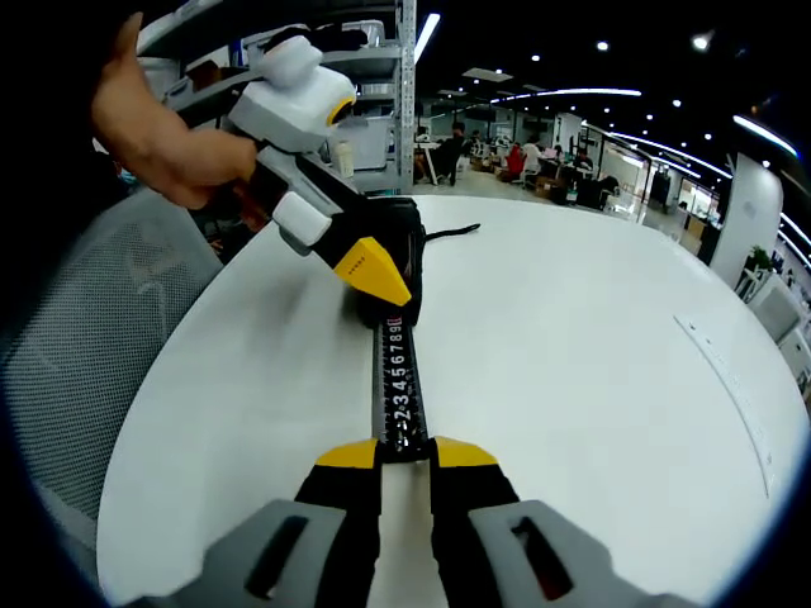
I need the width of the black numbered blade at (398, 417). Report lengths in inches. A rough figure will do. 1 in.
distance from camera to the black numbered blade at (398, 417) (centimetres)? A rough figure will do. 13 cm.
